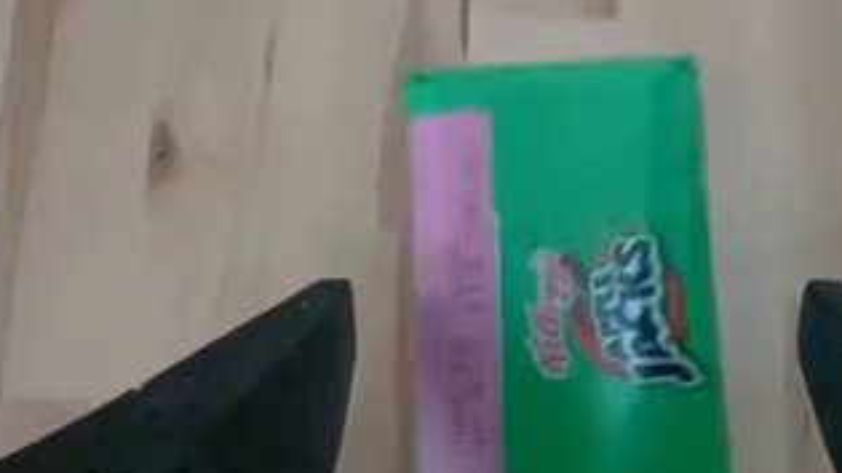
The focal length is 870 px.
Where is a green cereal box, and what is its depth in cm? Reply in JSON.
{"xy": [576, 455], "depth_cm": 10.7}
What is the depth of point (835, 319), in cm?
9.7
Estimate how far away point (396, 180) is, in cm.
24.0
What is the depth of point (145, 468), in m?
0.061
